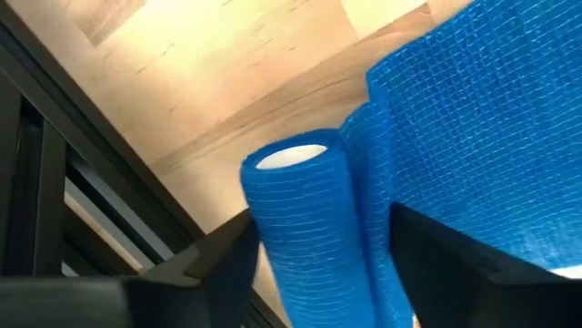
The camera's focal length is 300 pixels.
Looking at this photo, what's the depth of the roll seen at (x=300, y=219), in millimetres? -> about 84 mm
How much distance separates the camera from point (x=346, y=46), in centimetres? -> about 9 cm
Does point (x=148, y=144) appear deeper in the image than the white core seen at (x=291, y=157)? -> yes
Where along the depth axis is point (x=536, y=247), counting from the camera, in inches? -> about 4 in
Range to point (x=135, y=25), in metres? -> about 0.09 m
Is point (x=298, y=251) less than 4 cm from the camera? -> no
